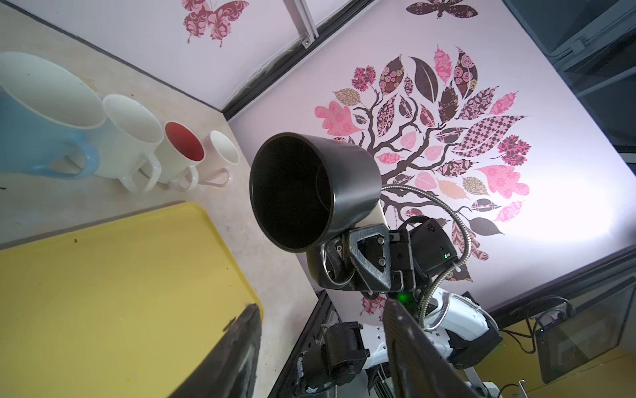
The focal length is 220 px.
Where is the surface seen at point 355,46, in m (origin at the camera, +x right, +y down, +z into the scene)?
(0.126, -0.480, 0.793)

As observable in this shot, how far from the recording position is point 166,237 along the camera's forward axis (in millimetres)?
368

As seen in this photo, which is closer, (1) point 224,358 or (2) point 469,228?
(1) point 224,358

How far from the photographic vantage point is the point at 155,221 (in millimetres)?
366

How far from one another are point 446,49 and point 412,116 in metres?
0.22

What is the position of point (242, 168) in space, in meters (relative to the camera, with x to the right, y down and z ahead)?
(-0.262, -0.071, 0.744)

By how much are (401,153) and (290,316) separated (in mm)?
577

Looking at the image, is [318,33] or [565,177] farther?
[318,33]

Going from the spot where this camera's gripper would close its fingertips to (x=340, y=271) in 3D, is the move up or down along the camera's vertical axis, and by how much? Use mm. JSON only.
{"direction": "down", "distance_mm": 19}

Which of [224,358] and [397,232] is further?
[397,232]

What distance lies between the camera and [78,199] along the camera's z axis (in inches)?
11.34

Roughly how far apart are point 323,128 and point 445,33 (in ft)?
1.59

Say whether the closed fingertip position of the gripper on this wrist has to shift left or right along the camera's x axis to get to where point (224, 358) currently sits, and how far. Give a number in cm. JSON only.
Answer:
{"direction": "left", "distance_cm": 2.9}

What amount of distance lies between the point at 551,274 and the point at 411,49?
77.1cm

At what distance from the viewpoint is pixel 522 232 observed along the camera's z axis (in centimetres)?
66.0

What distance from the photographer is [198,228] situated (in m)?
0.44

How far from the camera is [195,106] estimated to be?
68.8 centimetres

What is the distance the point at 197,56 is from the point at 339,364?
2.675 feet

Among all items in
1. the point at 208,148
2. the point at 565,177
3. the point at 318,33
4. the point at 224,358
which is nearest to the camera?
the point at 224,358

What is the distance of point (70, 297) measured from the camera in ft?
0.77

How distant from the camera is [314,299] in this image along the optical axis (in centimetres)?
71.2

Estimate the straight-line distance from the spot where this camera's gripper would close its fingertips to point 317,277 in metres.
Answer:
0.09

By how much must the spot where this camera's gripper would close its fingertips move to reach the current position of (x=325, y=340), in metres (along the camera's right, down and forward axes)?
(0.010, 0.241, 0.368)

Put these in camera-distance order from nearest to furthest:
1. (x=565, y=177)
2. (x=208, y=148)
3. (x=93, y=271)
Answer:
(x=93, y=271) → (x=208, y=148) → (x=565, y=177)

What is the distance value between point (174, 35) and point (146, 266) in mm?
544

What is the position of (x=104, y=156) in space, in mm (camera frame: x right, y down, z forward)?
(-297, -44, 305)

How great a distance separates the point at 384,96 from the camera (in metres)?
0.77
